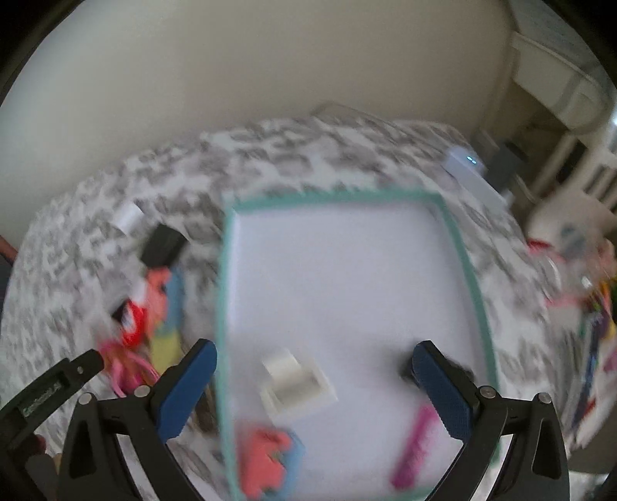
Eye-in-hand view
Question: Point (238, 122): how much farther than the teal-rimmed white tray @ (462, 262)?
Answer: roughly 166 mm

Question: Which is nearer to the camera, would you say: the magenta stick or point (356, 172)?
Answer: the magenta stick

